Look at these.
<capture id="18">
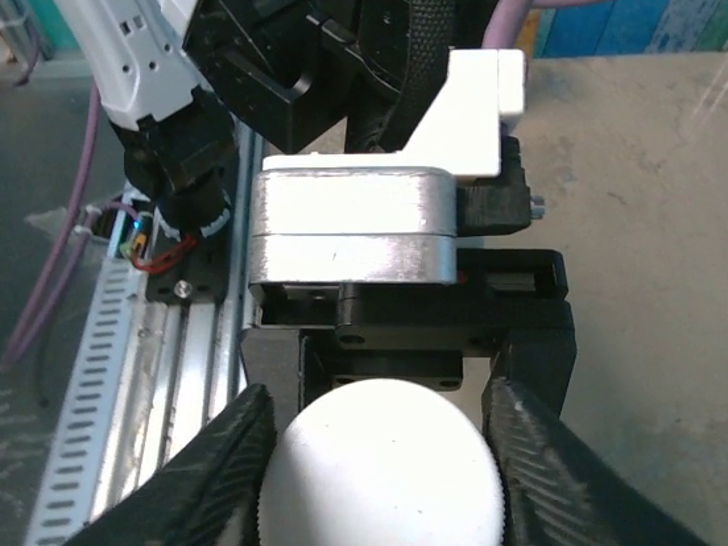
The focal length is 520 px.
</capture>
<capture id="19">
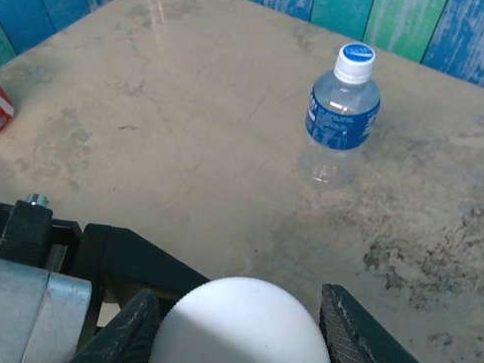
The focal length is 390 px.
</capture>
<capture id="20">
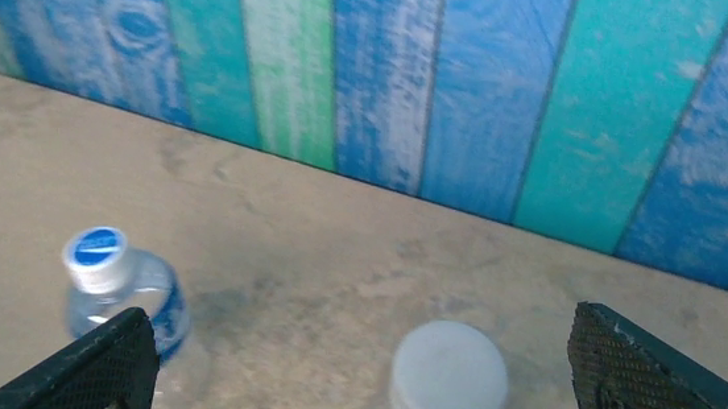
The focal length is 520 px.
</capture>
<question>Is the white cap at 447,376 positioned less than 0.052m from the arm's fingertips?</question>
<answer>no</answer>
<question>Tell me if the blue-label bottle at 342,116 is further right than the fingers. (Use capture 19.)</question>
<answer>yes</answer>
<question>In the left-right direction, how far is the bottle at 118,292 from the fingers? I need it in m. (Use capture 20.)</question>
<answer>It comes to 0.132m left.</answer>
